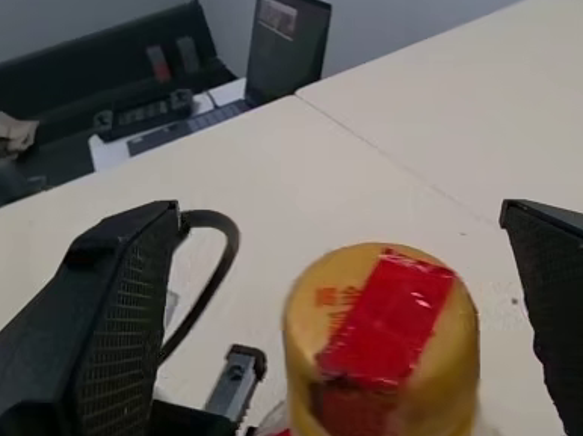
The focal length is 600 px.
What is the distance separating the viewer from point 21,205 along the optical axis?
61.9 centimetres

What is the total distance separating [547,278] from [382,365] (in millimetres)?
28

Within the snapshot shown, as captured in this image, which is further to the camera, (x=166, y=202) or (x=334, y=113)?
(x=334, y=113)

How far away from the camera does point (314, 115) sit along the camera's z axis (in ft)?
2.075

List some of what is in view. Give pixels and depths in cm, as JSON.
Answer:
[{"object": "yellowish-orange cap", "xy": [382, 338], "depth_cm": 9.0}]

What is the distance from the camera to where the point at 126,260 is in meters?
0.077

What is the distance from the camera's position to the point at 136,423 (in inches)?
3.14

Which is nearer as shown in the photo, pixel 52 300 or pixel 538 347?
pixel 52 300

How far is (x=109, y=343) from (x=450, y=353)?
0.162ft

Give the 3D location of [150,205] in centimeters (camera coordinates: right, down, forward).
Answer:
(-2.3, -0.2, 9.7)

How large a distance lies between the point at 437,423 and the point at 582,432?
19 mm

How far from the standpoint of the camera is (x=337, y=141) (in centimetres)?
57.2

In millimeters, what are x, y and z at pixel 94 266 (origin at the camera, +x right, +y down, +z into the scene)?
(-25, 6, 75)

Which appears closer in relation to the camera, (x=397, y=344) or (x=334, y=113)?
(x=397, y=344)

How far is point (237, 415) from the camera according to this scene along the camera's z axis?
7.50 inches

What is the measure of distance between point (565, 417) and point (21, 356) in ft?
0.231

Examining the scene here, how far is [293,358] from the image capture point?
3.61 inches

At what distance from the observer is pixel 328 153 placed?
555 mm
